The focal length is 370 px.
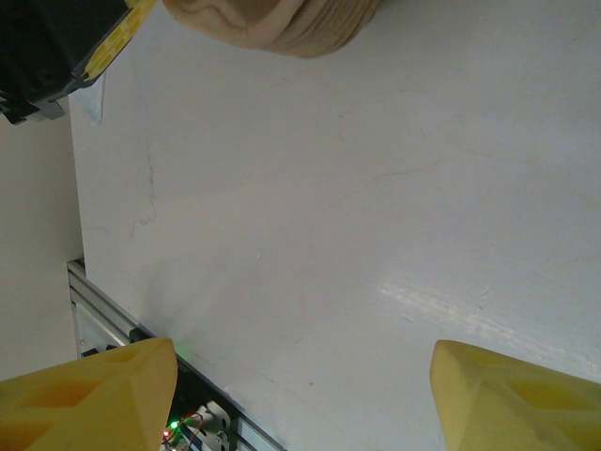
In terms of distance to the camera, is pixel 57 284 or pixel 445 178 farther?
pixel 57 284

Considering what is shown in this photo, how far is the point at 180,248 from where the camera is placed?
0.373 m

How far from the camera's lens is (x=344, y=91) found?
0.732 ft

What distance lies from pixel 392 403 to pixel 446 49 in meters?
0.215

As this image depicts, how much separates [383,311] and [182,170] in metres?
0.223

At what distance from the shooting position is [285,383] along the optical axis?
12.17 inches

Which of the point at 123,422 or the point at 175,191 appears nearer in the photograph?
the point at 123,422

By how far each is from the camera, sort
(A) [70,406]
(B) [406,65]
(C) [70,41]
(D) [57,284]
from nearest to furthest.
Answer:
(A) [70,406]
(C) [70,41]
(B) [406,65]
(D) [57,284]

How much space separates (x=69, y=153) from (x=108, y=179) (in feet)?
0.536

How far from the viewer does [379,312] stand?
0.237 meters

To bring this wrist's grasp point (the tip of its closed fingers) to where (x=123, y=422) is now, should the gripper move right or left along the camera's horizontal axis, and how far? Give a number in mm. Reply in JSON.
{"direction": "left", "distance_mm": 35}

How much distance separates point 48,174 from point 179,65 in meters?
0.350

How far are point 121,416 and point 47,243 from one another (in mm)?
610

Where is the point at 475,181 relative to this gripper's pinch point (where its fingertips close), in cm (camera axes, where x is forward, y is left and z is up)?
(9.2, -8.8, 5.6)

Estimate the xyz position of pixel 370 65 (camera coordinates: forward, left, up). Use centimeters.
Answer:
(20.9, -4.1, 9.1)

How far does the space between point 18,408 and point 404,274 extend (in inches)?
7.64

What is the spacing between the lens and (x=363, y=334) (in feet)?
0.814

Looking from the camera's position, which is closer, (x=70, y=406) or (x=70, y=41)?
(x=70, y=406)

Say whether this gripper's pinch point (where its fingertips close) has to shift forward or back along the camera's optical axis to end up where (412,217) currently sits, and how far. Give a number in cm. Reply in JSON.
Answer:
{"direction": "forward", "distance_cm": 11.7}

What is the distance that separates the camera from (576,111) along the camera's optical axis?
0.509 ft

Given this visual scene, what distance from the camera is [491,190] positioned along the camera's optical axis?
0.596ft

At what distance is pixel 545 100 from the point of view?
161mm

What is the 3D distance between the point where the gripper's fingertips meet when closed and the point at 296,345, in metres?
0.208

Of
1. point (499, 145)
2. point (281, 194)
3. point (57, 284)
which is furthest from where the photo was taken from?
point (57, 284)

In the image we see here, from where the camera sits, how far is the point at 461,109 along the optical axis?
0.601 ft

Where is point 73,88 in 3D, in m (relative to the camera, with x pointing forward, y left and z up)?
(0.169, 0.104, 0.063)

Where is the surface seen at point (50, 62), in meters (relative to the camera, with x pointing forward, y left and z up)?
(0.150, 0.102, 0.067)
